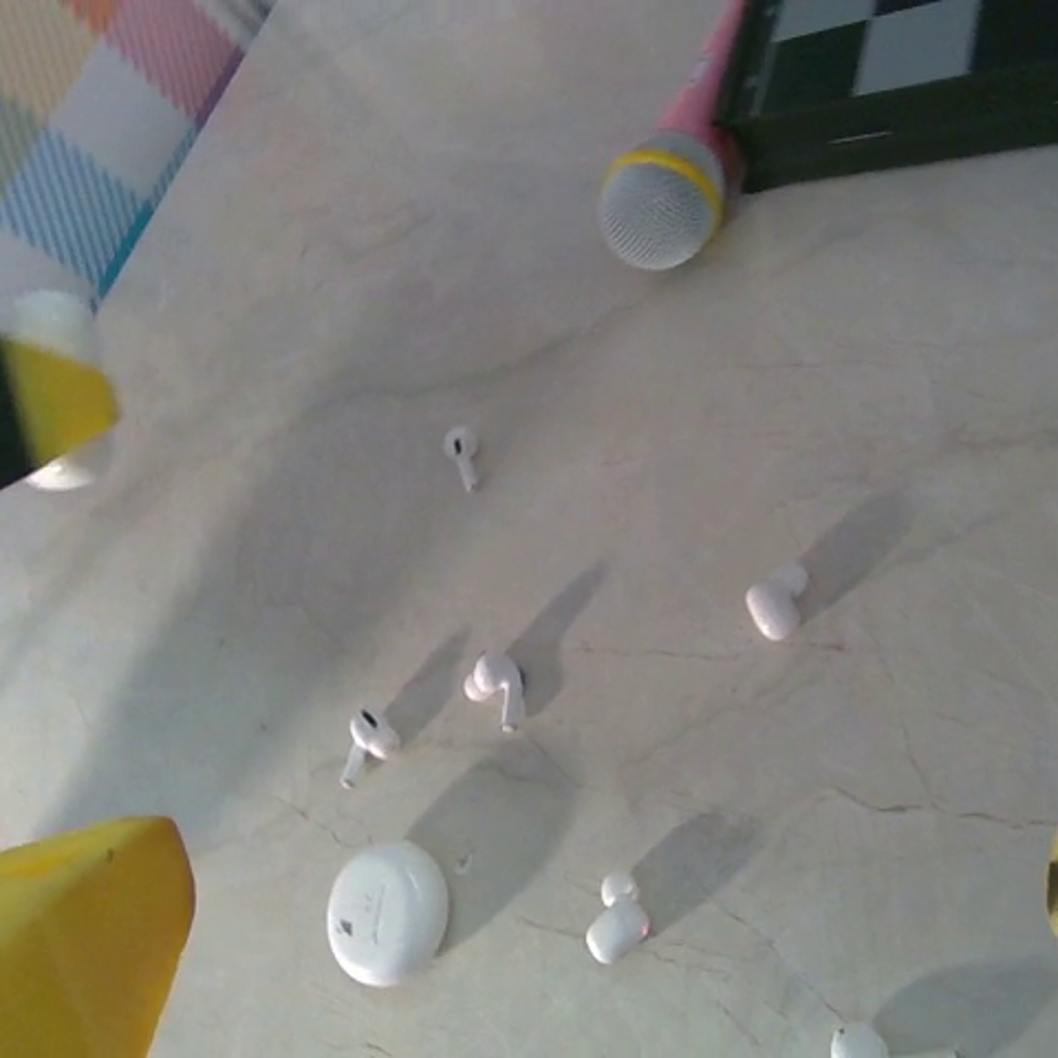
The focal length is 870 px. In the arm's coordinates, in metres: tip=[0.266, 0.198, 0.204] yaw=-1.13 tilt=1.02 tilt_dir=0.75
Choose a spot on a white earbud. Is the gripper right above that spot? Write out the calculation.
White earbud: pixel (497, 673)
Spot straight below the gripper: (917, 939)
Offset right in the image ≈ -0.140 m
Offset up in the image ≈ 0.098 m
Image right, in the arm's axes = (cos(yaw), sin(yaw)) = (cos(-1.13), sin(-1.13)) = (0.427, -0.904)
Image up, in the arm's axes = (-sin(yaw), cos(yaw)) = (0.904, 0.427)
Move = offset right * image right + offset up * image up = -0.140 * (0.427, -0.904) + 0.098 * (0.904, 0.427) = (0.029, 0.168) m
Goal = tip + move = (0.266, 0.198) + (0.029, 0.168) = (0.295, 0.366) m
Distance to move = sqrt(0.029^2 + 0.168^2) = 0.170 m
Lined up (within 0.02 m)? 0.170 >= 0.02, so no
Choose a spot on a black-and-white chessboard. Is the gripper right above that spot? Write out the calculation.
Black-and-white chessboard: pixel (840, 87)
Spot straight below the gripper: (917, 939)
Offset right in the image ≈ 0.030 m, ignoring height (the point only appears left of the landing spot because of the viewpoint)
Offset up in the image ≈ 0.293 m
Image right, in the arm's axes = (cos(yaw), sin(yaw)) = (cos(-1.13), sin(-1.13)) = (0.427, -0.904)
Image up, in the arm's axes = (-sin(yaw), cos(yaw)) = (0.904, 0.427)
Move = offset right * image right + offset up * image up = 0.030 * (0.427, -0.904) + 0.293 * (0.904, 0.427) = (0.278, 0.098) m
Goal = tip + move = (0.266, 0.198) + (0.278, 0.098) = (0.544, 0.296) m
Distance to move = sqrt(0.278^2 + 0.098^2) = 0.295 m
Lined up (within 0.02 m)? 0.295 >= 0.02, so no
